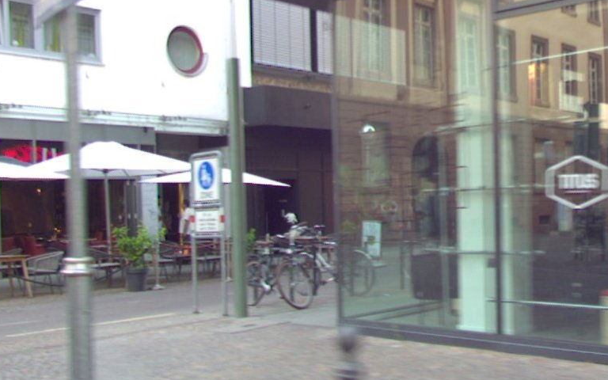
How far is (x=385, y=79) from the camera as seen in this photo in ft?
85.8

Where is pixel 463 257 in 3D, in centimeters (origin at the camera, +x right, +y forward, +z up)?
(165, 795, -67)

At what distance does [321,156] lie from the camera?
24.3 metres

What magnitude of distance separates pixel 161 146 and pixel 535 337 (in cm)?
1605

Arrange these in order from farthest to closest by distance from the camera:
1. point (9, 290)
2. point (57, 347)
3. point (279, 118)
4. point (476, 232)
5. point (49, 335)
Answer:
point (279, 118), point (9, 290), point (49, 335), point (57, 347), point (476, 232)

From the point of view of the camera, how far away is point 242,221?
10304mm

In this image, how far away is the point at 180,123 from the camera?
20871 millimetres

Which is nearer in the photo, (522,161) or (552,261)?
(522,161)

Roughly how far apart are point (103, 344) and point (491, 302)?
4.32 m

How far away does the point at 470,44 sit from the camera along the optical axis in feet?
26.1

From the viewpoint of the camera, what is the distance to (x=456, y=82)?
7.95 metres

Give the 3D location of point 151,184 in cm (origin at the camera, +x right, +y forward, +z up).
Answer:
(-336, 1834, 10)

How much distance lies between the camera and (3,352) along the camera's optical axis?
8.81m

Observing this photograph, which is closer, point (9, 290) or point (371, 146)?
point (9, 290)

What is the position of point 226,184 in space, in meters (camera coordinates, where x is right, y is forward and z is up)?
(-1.01, 10.89, 0.07)

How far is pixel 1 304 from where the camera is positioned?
557 inches

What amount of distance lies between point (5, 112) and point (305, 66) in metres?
8.97

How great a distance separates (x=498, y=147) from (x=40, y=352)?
5.25 meters

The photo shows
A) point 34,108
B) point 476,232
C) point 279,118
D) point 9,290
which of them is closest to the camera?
point 476,232

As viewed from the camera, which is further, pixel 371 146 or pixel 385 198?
pixel 385 198

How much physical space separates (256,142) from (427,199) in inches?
570

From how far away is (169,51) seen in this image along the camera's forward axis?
69.7 ft

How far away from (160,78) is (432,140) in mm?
13334
